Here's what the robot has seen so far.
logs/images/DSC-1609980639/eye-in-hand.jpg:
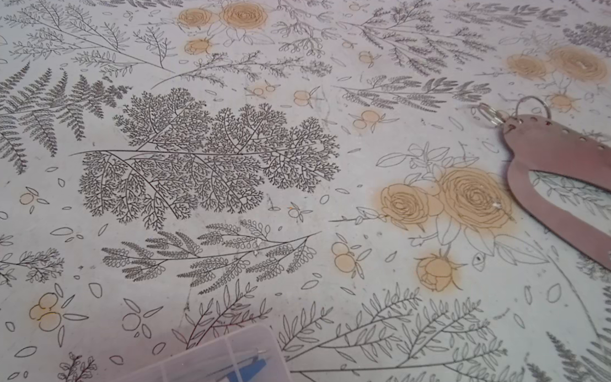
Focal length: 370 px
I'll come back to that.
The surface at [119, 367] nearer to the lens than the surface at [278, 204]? Yes.
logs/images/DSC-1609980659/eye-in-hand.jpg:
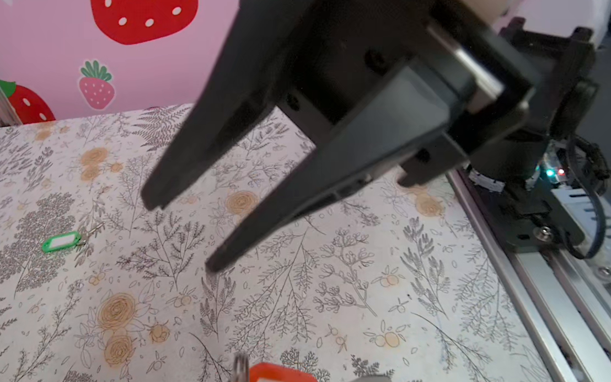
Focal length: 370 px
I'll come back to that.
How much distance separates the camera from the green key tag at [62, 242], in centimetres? 40.7
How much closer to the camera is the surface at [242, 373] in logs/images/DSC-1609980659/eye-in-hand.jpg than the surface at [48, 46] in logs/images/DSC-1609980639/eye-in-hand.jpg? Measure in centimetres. 16.1
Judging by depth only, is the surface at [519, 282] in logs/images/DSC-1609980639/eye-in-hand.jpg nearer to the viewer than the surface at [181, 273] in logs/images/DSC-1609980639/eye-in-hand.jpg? No.
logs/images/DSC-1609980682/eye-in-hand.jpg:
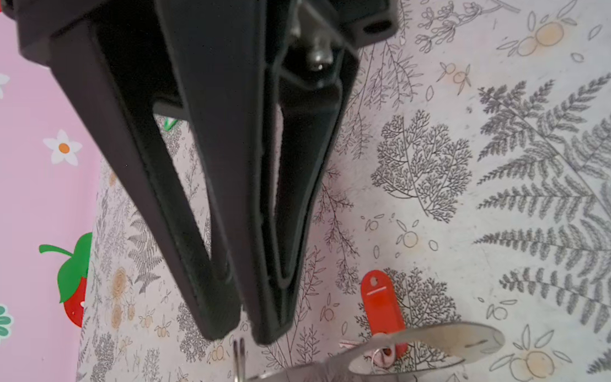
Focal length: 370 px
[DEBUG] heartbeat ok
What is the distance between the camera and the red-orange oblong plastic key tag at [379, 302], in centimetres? 23.4
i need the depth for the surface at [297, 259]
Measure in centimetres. 10.2
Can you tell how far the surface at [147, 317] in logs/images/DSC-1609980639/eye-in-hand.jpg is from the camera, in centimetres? 15.8
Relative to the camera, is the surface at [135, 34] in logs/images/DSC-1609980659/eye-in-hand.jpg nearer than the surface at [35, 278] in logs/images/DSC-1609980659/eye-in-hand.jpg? No.
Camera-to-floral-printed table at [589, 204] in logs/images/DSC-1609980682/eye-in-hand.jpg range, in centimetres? 19.4
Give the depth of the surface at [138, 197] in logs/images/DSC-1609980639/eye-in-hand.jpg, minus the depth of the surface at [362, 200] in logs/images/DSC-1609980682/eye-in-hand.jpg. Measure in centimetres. -7.1
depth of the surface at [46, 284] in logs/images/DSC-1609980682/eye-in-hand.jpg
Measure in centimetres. 51.5
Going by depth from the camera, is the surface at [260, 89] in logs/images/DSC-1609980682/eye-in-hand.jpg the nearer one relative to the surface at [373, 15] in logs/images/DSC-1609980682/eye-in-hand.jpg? Yes.
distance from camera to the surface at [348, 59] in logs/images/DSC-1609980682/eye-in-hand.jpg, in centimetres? 11.3
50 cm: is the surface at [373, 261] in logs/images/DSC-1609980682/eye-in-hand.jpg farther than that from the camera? No.
